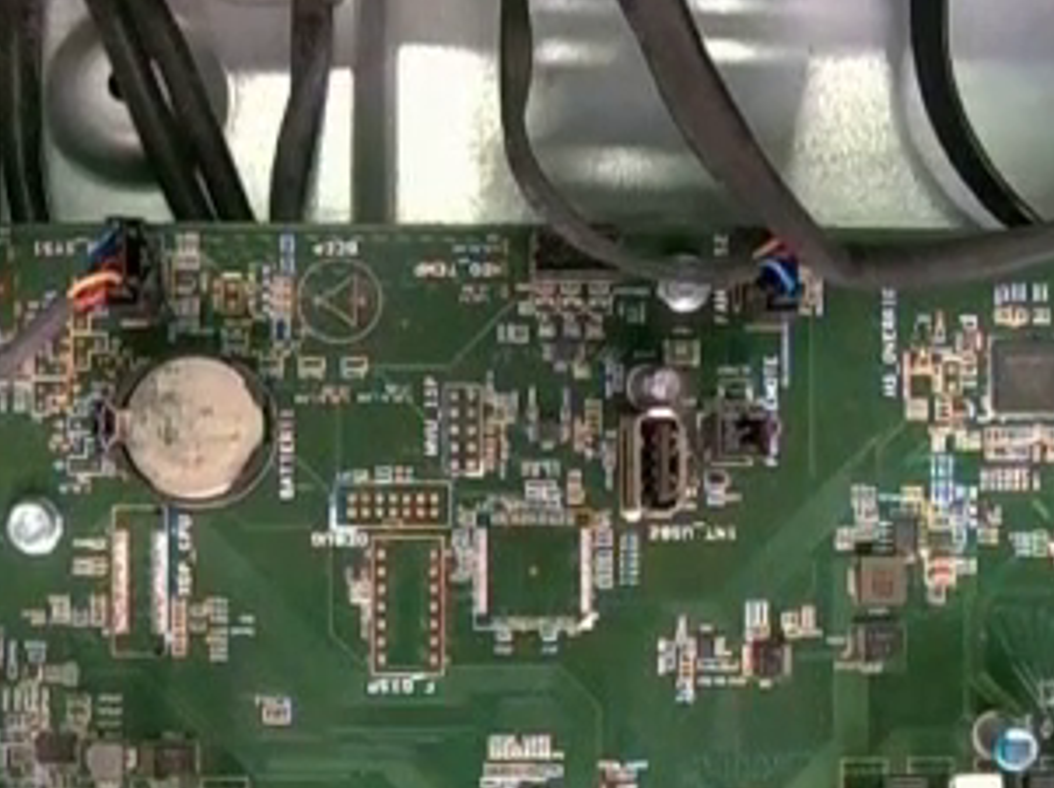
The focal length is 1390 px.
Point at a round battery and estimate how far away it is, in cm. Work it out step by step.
Position in the image: (194, 425)
Edges: (157, 493), (223, 361)
Size in pixels = √((223 - 157)² + (493 - 361)²) = 148 px
Actual size ≈ 2.1 cm
Distance from the camera = focal length × actual size / size in pixels = 1390 × 2.1 / 148 = 19.7 cm
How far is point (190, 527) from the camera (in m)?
0.202
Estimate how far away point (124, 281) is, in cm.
18.6
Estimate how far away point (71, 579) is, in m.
0.201
